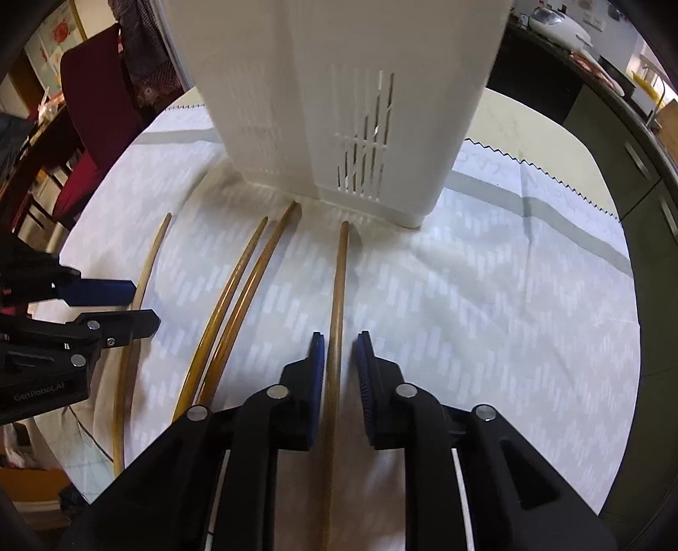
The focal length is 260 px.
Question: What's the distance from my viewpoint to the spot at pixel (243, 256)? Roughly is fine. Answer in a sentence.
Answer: From the viewpoint of this photo, the spot at pixel (243, 256) is 143 mm away.

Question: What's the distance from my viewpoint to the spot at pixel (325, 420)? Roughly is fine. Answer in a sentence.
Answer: From the viewpoint of this photo, the spot at pixel (325, 420) is 111 mm away.

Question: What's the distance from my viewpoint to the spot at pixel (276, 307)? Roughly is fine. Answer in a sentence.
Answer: From the viewpoint of this photo, the spot at pixel (276, 307) is 133 mm away.

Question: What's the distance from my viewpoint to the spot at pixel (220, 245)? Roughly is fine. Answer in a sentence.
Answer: From the viewpoint of this photo, the spot at pixel (220, 245) is 149 mm away.

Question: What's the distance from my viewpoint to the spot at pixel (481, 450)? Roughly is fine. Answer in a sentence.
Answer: From the viewpoint of this photo, the spot at pixel (481, 450) is 52 mm away.

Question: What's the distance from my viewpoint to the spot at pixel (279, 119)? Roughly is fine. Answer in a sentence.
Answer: From the viewpoint of this photo, the spot at pixel (279, 119) is 96 mm away.

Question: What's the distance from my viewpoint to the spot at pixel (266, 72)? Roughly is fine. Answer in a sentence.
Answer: The range from the camera to the spot at pixel (266, 72) is 73 mm.

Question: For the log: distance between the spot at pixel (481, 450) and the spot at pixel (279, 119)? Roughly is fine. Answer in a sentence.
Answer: The estimated distance from the spot at pixel (279, 119) to the spot at pixel (481, 450) is 140 mm.

